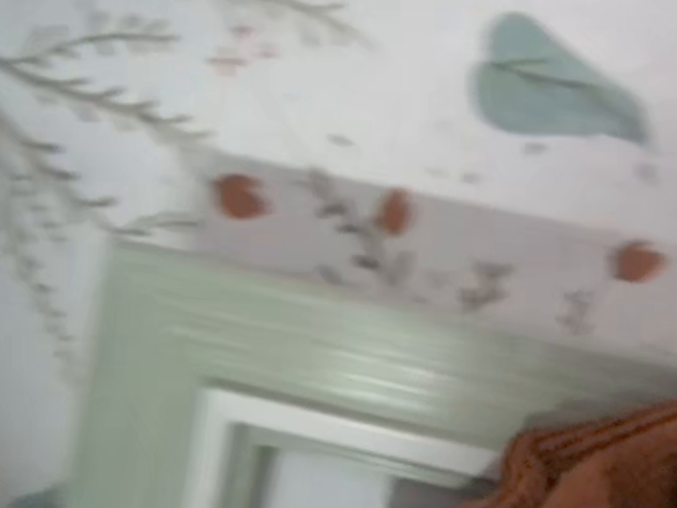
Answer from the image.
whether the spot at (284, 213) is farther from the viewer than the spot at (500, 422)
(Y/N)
Y.

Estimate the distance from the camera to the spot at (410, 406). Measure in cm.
9.6

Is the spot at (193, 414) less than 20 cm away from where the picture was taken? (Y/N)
Y.

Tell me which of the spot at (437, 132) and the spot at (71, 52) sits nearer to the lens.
spot at (437, 132)

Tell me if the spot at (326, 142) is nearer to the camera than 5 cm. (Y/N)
N.

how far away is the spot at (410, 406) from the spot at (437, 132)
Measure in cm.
4.5

